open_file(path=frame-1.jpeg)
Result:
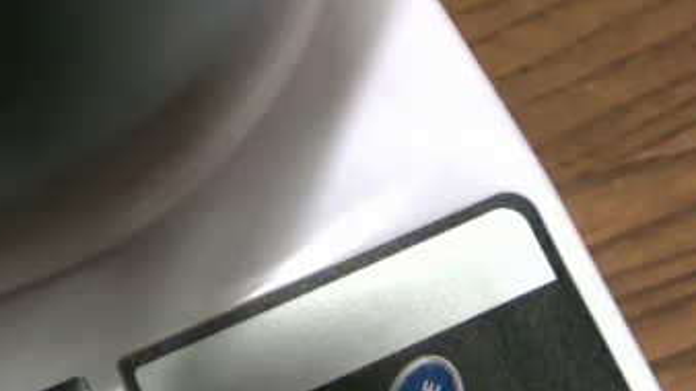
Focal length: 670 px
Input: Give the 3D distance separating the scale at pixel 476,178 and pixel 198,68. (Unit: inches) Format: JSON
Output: {"value_in": 1.8}
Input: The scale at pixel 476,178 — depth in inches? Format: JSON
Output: {"value_in": 4.4}
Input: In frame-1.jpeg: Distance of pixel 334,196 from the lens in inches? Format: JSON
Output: {"value_in": 4.2}
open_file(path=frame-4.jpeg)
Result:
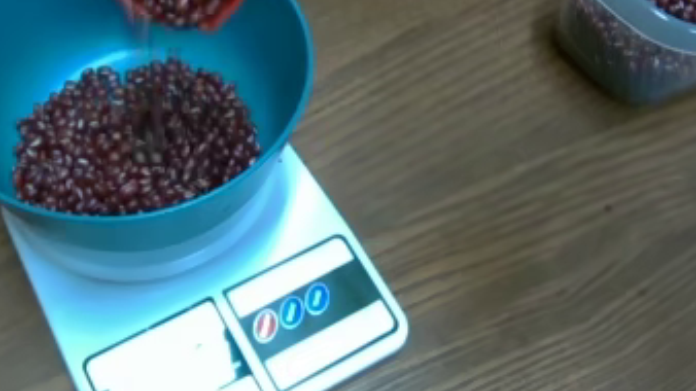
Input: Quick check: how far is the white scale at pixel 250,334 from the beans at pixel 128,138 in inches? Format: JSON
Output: {"value_in": 4.4}
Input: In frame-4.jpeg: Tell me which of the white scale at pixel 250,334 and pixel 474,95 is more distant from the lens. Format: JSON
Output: {"value": "pixel 474,95"}
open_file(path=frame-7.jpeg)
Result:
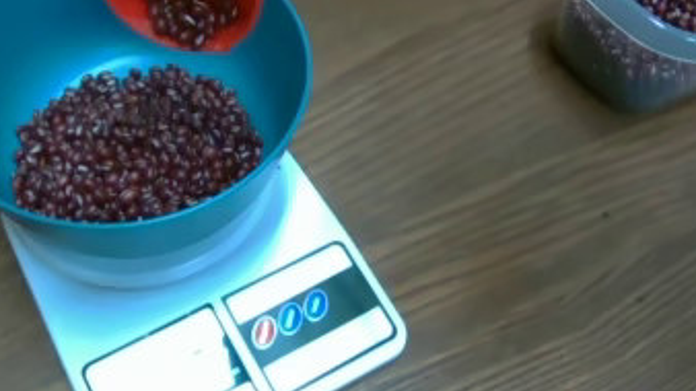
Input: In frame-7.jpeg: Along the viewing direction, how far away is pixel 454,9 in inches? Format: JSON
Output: {"value_in": 18.8}
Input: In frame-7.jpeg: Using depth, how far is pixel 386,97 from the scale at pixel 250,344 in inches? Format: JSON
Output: {"value_in": 7.4}
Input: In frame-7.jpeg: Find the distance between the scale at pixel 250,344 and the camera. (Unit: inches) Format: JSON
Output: {"value_in": 12.2}
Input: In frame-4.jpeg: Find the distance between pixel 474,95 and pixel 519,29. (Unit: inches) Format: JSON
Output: {"value_in": 2.7}
